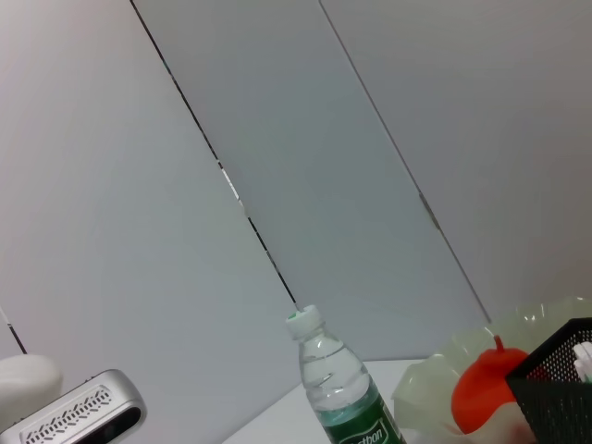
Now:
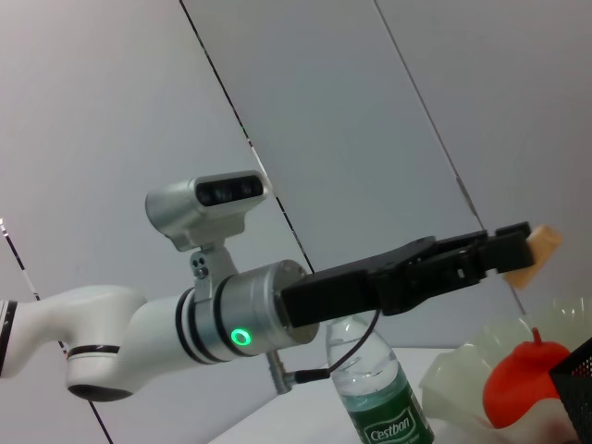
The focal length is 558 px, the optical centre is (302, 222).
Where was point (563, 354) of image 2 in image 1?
[520, 360]
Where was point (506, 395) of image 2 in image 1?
[472, 401]
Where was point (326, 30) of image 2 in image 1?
[288, 56]
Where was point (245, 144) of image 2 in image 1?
[215, 166]
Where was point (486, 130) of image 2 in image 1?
[443, 149]
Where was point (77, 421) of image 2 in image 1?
out of view
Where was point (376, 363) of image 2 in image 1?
[348, 378]
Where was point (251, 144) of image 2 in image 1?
[221, 166]
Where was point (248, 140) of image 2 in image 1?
[217, 161]
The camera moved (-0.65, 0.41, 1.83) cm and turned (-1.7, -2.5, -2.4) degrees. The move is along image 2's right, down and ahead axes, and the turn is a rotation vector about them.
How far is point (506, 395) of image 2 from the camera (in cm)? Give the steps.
Match in image 1: (472, 401)
Lens distortion: small
Without the rotation = (472, 401) rotated by (1.7, 2.5, 2.4) degrees = (490, 393)
Shift in x = 490 − 506 = -16 px
Pixels from centre = 490 − 302 = 188 px
Depth = (focal length × move right − pixels from centre × move ahead) / shift = (558 × (-0.65) − 188 × 1.83) / (-16) = (-362.7 − 344.04) / (-16) = -706.74 / (-16) = 44.2 cm
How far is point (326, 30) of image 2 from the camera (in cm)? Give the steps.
Match in image 1: (288, 56)
Lens distortion: small
Without the rotation = (288, 56) rotated by (1.7, 2.5, 2.4) degrees = (320, 38)
Shift in y = 38 − 30 = 8 px, too small to triangulate
Depth ≈ 70.7 cm
